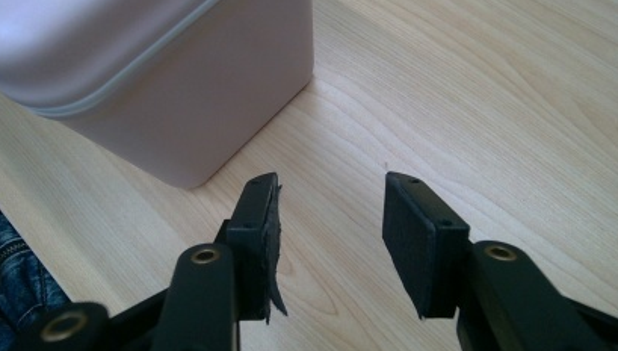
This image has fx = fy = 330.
As for the spot at pixel [511, 11] and the spot at pixel [328, 212], the farther away is the spot at pixel [511, 11].
Of the spot at pixel [168, 162] and the spot at pixel [449, 301], the more distant from the viewpoint is the spot at pixel [168, 162].
Looking through the camera, the spot at pixel [304, 332] is about 8.3 inches away.
